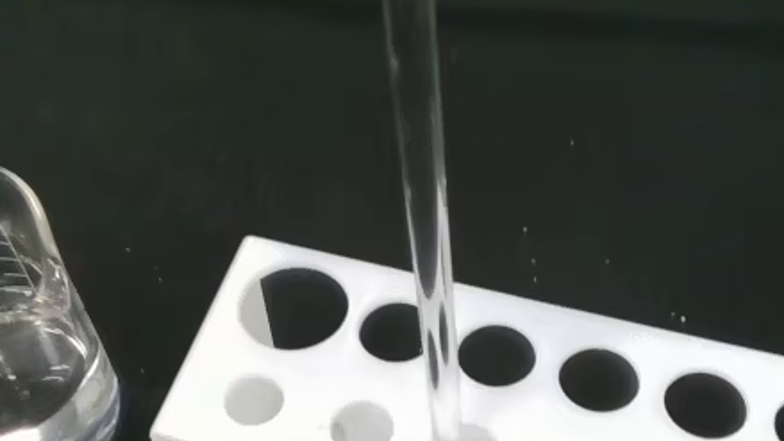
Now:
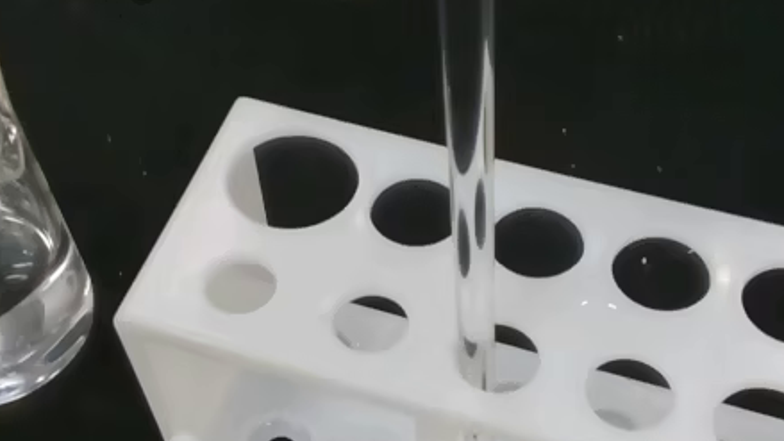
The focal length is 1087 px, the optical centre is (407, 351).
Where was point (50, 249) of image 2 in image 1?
[84, 356]
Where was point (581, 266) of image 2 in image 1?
[534, 375]
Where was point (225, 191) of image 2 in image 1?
[238, 319]
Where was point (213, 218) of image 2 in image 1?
[228, 343]
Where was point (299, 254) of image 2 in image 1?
[301, 372]
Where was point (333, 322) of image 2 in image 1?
[331, 429]
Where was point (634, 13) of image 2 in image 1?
[584, 119]
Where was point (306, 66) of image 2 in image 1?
[297, 176]
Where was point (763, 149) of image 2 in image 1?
[698, 241]
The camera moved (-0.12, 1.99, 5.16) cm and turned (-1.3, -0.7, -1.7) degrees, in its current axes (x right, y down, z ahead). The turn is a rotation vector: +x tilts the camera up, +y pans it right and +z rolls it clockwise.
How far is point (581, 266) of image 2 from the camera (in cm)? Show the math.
Same point in image 1: (534, 375)
Lens distortion: small
Corrected for the turn = (534, 375) rotated by (1.3, 0.7, 1.7) degrees = (547, 354)
Parallax in y = 354 - 266 = 88 px
Pixels from centre = 354 - 351 = 3 px
Depth = (focal length * move down - pixels from centre * move ahead) / parallax = (1087 * 1.99 - 3 * 5.16) / 88 = (2163.13 - 15.48) / 88 = 2147.65 / 88 = 24.4 cm
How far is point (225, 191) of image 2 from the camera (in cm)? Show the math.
Same point in image 1: (238, 319)
Lens distortion: small
Corrected for the turn = (238, 319) rotated by (1.3, 0.7, 1.7) degrees = (253, 290)
Parallax in y = 290 - 191 = 99 px
Pixels from centre = 290 - 351 = -61 px
Depth = (focal length * move down - pixels from centre * move ahead) / parallax = (1087 * 1.99 - (-61) * 5.16) / 99 = (2163.13 - (-314.76)) / 99 = 2477.89 / 99 = 25.0 cm
